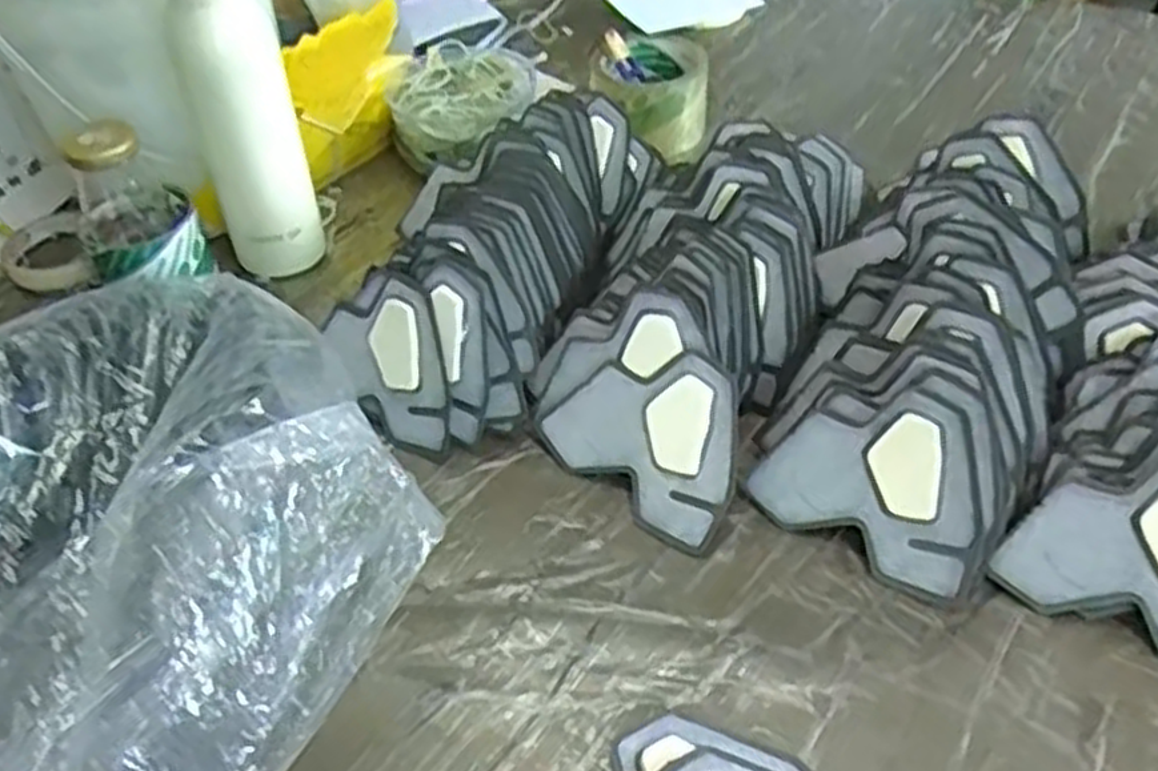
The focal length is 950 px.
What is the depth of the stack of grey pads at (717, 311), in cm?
61.7
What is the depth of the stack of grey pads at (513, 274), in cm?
65.3
